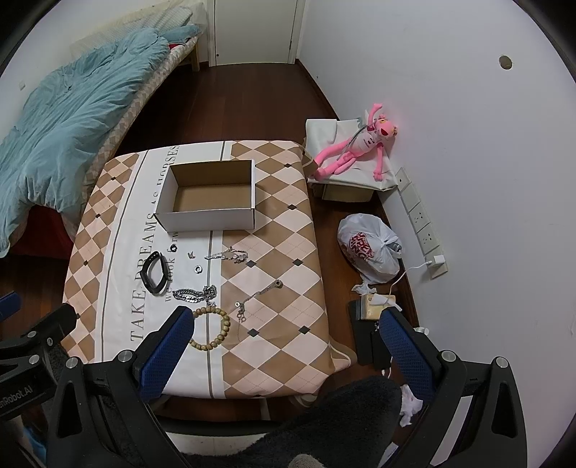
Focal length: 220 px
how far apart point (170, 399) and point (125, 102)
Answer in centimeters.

114.2cm

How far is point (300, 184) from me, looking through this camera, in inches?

19.1in

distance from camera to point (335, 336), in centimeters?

77.3cm

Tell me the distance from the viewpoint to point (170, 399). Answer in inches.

23.0in

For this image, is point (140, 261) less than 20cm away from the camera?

no

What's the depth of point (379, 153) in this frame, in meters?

0.831m

